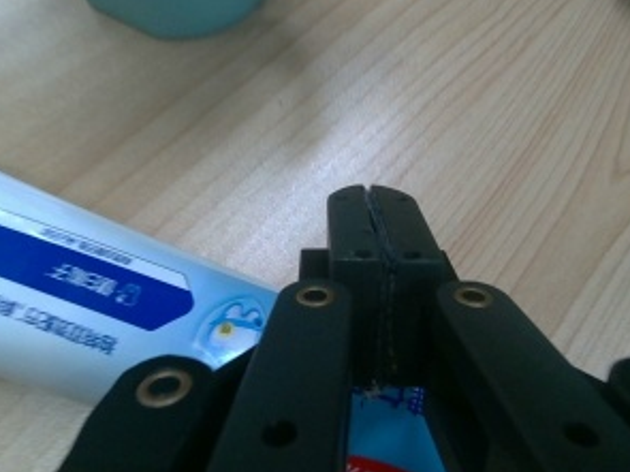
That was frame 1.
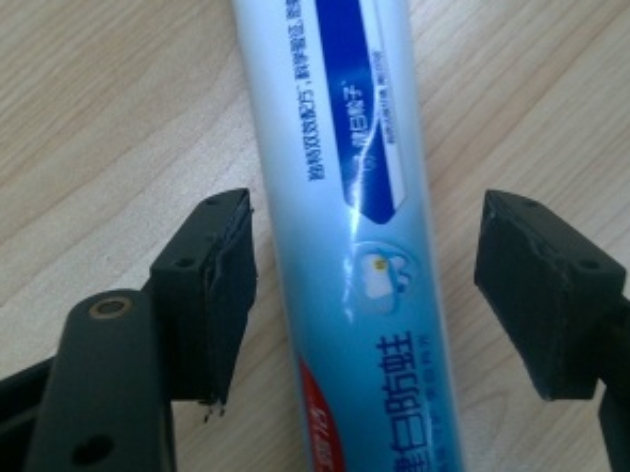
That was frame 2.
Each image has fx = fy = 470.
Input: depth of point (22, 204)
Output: Approx. 134 millimeters.
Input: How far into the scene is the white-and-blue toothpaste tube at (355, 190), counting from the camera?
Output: Approx. 103 millimeters.
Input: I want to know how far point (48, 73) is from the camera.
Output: Approx. 136 millimeters.
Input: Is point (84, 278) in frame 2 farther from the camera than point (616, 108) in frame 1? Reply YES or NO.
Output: NO.
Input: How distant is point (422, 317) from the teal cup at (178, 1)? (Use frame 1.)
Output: Approx. 128 millimeters.
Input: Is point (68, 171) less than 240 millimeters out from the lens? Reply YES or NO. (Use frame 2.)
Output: YES.
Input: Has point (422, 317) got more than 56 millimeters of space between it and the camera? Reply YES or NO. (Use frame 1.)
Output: YES.
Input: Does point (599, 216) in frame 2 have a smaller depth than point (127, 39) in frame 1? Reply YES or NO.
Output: YES.
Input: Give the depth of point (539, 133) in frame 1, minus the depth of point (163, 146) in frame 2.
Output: 29 millimeters.
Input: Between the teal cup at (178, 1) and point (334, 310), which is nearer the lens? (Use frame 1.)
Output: Point (334, 310).
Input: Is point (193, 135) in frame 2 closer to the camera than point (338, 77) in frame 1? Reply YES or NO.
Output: YES.
